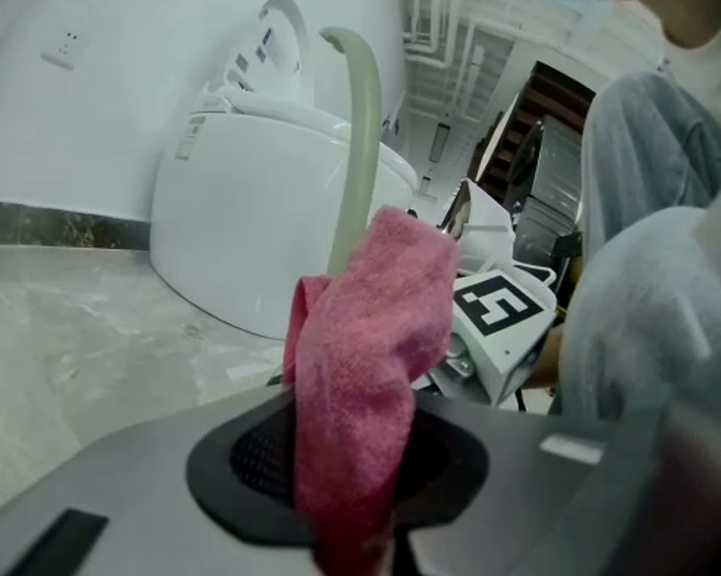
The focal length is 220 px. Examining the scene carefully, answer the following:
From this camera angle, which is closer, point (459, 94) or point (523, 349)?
point (523, 349)

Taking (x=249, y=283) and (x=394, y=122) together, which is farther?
(x=394, y=122)

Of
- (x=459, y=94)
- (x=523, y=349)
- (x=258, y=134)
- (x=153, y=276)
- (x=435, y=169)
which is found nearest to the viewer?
(x=523, y=349)

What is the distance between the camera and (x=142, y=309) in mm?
291

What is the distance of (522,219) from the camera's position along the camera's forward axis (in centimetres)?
150.2

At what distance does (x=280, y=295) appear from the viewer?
0.405 m

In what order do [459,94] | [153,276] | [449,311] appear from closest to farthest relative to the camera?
1. [449,311]
2. [153,276]
3. [459,94]

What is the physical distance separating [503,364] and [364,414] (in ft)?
0.319

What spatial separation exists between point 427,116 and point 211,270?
13.146 feet

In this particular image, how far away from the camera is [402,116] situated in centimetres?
274.3

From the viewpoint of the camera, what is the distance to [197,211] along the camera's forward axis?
1.154 feet

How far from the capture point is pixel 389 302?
7.8 centimetres

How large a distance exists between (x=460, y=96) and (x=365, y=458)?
12.094ft

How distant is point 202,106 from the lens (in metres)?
0.320

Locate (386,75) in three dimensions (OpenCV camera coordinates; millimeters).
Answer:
(328, -2024, 1619)

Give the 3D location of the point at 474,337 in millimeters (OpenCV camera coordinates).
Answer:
(74, 33, 140)

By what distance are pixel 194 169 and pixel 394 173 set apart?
403mm

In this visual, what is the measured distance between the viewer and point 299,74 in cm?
64.6

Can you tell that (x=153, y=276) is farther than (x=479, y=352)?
Yes

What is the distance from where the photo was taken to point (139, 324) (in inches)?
10.19

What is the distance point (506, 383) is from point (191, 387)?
33.7 cm

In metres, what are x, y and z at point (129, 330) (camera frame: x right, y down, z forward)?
(-0.354, 0.076, 0.234)

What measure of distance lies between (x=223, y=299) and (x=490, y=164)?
3433 mm
